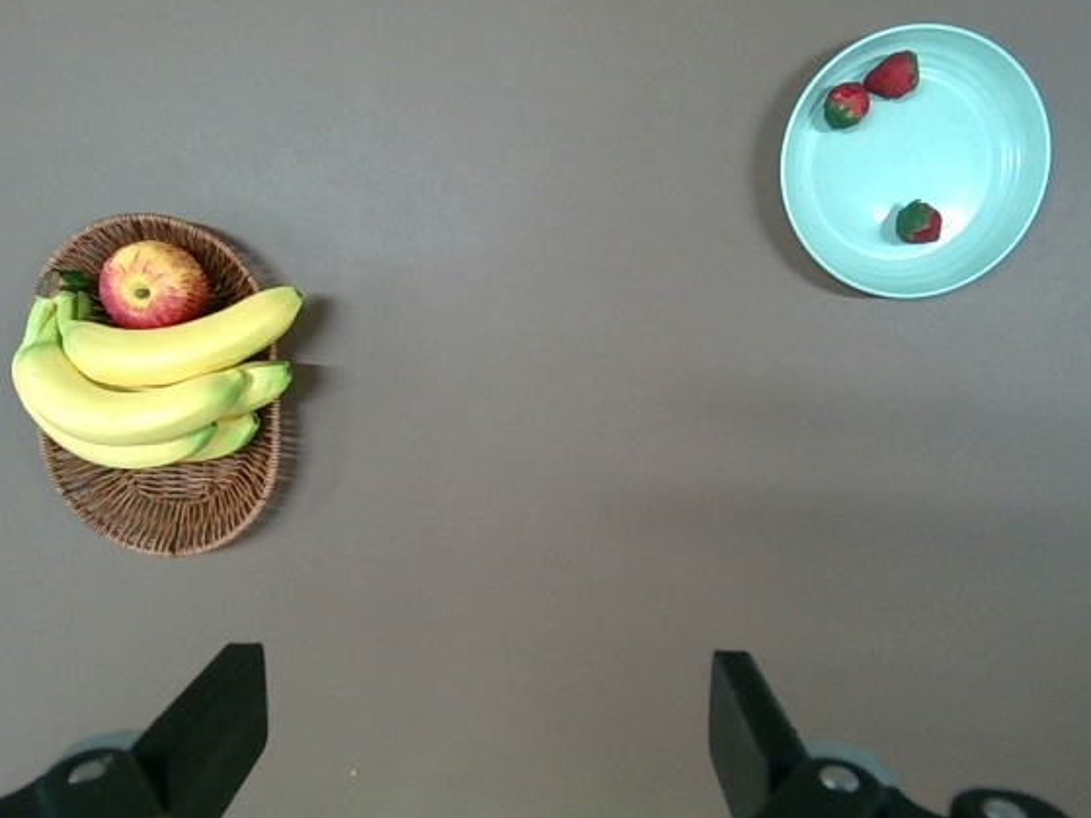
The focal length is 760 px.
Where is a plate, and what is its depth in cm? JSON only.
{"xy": [963, 145], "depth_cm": 57.6}
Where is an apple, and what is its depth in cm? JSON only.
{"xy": [151, 286], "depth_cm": 55.2}
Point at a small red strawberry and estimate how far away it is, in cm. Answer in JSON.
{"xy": [896, 75], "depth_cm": 54.9}
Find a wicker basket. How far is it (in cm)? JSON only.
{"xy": [176, 510], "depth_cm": 63.9}
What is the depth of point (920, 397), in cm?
61.1
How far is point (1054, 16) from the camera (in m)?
0.565
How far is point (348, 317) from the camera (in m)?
0.622
